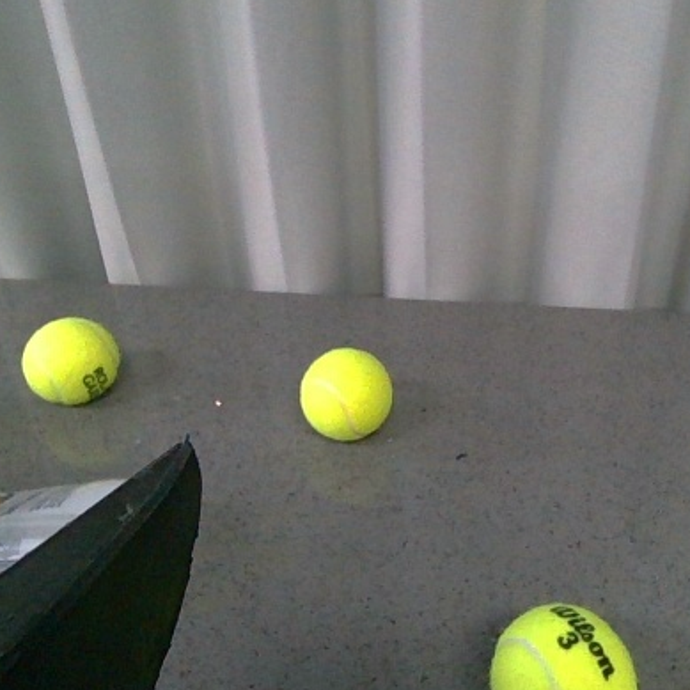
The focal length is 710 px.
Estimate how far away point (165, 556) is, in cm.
8.7
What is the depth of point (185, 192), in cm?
70.2
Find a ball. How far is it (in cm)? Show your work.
Position in the image: (561, 673)
Edge pixels: (492, 665), (632, 665)
Size in the image = 632 - 492 = 140 px
Real size ≈ 6.3 cm
Depth = focal length × real size / size in the image = 710 × 6.3 / 140 = 31.9 cm
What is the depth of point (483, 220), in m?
0.692
